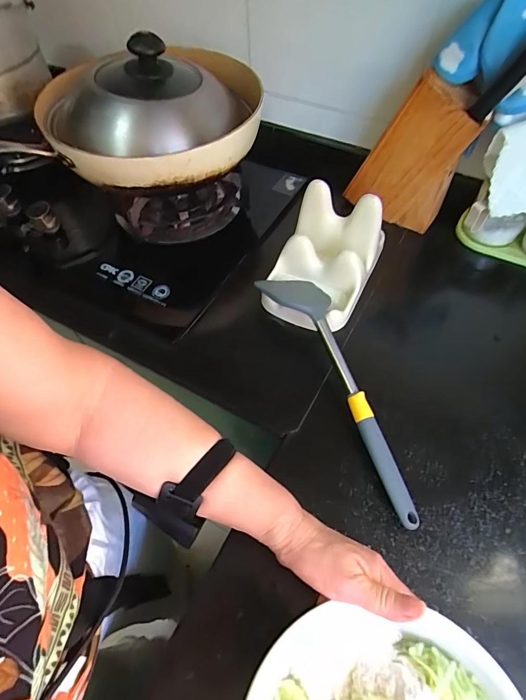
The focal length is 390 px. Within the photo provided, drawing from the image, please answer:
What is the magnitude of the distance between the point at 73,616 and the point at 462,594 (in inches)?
13.42

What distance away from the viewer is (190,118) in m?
0.530

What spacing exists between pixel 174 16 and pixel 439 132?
2.242 feet

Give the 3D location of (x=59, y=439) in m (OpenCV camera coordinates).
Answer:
(-0.161, 0.071, 0.308)

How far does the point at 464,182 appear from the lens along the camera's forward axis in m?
0.641

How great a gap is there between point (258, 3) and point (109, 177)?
0.380 m

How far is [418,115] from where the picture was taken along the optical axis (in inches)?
20.55

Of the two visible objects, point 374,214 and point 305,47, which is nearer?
point 374,214

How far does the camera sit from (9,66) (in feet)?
2.265

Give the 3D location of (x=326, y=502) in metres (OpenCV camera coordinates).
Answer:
(0.068, 0.164, 0.418)

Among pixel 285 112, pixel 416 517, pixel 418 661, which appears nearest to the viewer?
pixel 418 661

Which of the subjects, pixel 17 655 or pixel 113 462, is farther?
pixel 113 462

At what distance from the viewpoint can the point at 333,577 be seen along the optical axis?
1.014ft

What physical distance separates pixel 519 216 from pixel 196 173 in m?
0.465

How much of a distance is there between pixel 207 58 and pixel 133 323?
1.520ft

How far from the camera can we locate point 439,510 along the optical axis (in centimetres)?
41.4

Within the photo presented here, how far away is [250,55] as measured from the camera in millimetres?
766

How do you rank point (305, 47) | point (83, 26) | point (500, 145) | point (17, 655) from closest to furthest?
point (17, 655) < point (500, 145) < point (305, 47) < point (83, 26)

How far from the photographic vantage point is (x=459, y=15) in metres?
0.480

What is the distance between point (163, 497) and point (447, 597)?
0.284m

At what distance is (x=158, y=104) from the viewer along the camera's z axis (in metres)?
0.517

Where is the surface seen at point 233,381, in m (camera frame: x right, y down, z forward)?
(-0.061, 0.065, 0.795)
